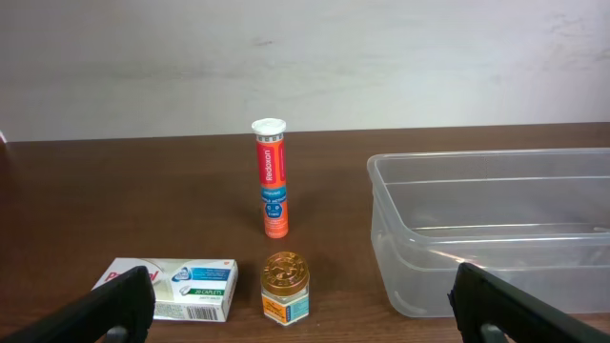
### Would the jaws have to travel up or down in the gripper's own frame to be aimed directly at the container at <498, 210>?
down

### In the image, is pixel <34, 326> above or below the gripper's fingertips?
below

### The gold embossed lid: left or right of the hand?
left

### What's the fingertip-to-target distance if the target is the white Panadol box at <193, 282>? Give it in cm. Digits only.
20.6

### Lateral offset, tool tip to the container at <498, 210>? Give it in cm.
right 22.3

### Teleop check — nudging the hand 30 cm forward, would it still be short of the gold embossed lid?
no

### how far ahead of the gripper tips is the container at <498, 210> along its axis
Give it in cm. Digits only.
22.9

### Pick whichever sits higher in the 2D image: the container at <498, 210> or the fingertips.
the container at <498, 210>

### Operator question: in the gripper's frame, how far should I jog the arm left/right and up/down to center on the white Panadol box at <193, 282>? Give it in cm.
left 9.7; down 13.1

